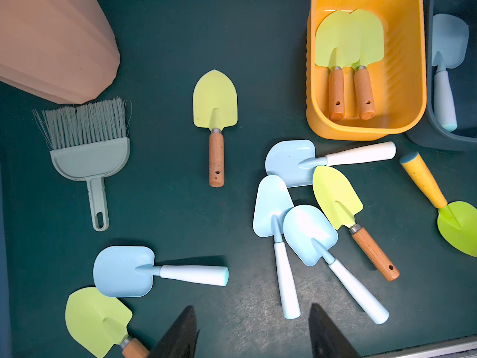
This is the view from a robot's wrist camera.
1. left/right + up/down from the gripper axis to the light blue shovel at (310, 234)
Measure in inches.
right: 3.6 inches, down: 4.4 inches
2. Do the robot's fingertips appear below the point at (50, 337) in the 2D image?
no
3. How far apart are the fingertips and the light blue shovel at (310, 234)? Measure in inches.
9.3 inches
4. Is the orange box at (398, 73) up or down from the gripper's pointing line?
up
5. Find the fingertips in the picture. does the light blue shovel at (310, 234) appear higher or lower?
higher
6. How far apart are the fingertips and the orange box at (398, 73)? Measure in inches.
15.5 inches
